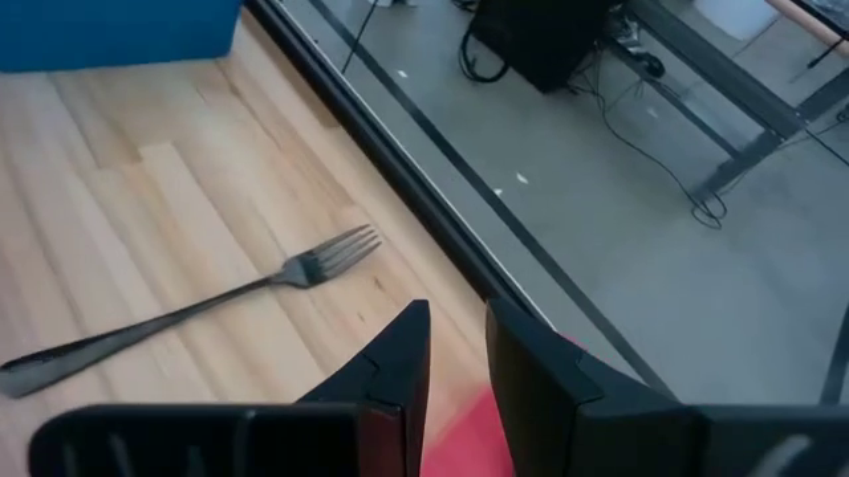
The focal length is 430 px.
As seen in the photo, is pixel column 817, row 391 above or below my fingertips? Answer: In the photo, pixel column 817, row 391 is below the fingertips.
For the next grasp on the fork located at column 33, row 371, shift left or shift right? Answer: Left, as far as I can tell.
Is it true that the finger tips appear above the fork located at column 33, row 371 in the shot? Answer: Yes.
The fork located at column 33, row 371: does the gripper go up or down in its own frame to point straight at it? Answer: Move down.
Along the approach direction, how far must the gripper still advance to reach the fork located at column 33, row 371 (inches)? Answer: 2.9 inches or so.
